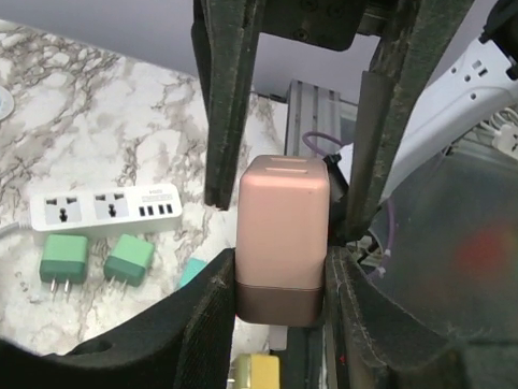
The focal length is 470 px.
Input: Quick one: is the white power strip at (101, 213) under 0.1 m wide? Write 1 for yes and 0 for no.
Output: 1
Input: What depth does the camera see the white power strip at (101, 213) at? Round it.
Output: 51 cm.
